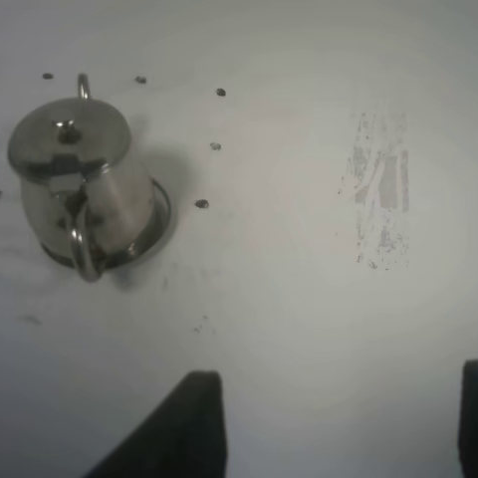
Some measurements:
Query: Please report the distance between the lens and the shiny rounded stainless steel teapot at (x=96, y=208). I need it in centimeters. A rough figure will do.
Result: It's about 38 centimeters away.
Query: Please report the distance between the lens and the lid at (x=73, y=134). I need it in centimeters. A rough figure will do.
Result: It's about 37 centimeters away.
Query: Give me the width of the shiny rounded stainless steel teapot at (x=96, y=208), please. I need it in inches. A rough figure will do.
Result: Somewhere near 3 inches.
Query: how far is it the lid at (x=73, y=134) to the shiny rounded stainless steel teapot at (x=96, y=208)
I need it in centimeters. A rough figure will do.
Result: 5 centimeters or so.
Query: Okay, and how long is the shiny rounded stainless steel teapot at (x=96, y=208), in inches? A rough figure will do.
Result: It's about 5 inches long.
